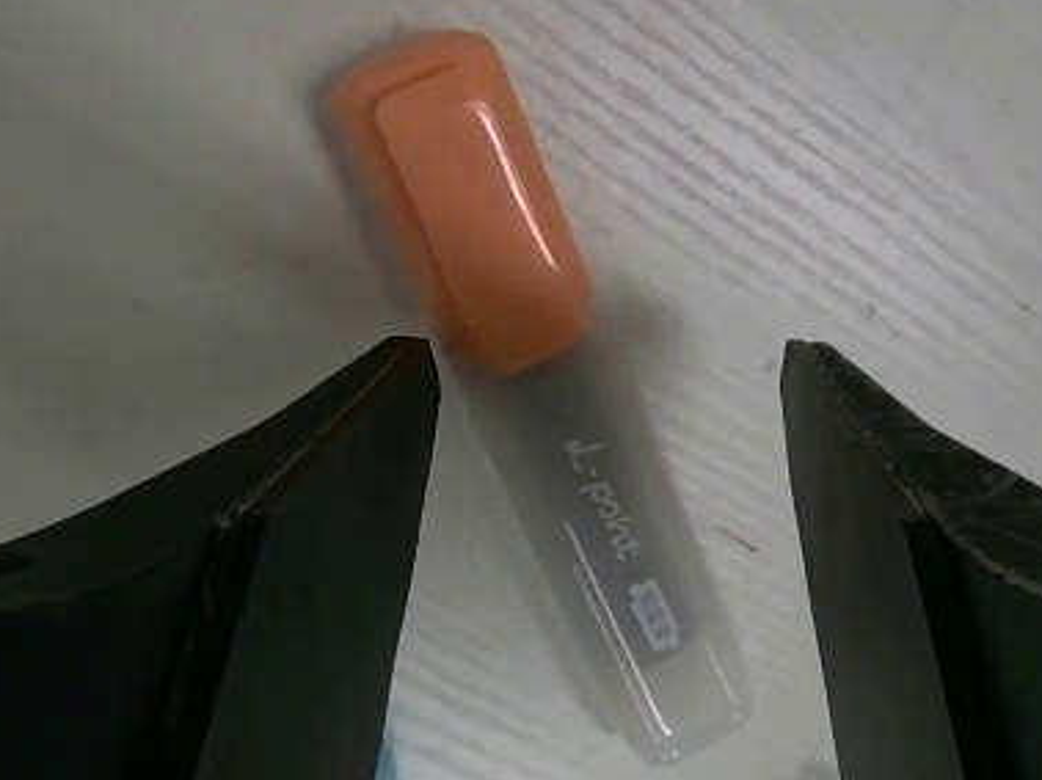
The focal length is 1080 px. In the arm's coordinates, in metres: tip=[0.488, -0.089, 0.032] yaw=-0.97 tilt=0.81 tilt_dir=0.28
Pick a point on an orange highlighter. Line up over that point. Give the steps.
Orange highlighter: pixel (434, 122)
Where the gripper would land: (595, 356)
Error right in the image ≈ -0.022 m
Error up in the image ≈ 0.033 m
Image right, in the arm's axes = (cos(yaw), sin(yaw)) = (cos(-0.97), sin(-0.97)) = (0.565, -0.825)
Image up, in the arm's axes = (-sin(yaw), cos(yaw)) = (0.825, 0.565)
Move = error right × image right + error up × image up = -0.022 × (0.565, -0.825) + 0.033 × (0.825, 0.565) = (0.015, 0.037) m
New position = tip + move = (0.488, -0.089) + (0.015, 0.037) = (0.503, -0.052) m
Distance to move = √(0.015² + 0.037²) = 0.040 m
Lined up already (within 0.02 m)? 0.040 ≥ 0.02, so no
